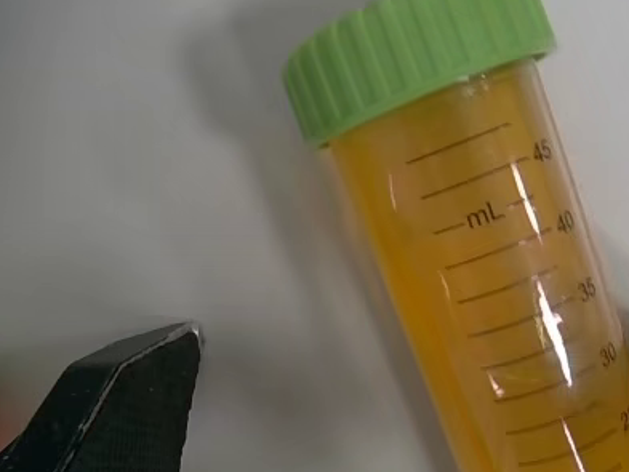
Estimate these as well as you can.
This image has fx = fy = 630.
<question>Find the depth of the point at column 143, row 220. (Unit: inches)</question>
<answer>approx. 3.9 inches</answer>
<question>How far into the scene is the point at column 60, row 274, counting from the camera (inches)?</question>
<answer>approx. 3.9 inches</answer>
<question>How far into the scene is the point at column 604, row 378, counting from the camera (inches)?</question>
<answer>approx. 3.2 inches</answer>
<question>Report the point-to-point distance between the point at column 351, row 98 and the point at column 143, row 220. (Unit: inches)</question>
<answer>approx. 1.5 inches</answer>
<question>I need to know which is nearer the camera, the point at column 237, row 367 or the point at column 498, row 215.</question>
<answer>the point at column 498, row 215</answer>
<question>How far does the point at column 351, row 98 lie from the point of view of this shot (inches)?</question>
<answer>approx. 3.1 inches</answer>
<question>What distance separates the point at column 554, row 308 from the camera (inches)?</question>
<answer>approx. 3.1 inches</answer>
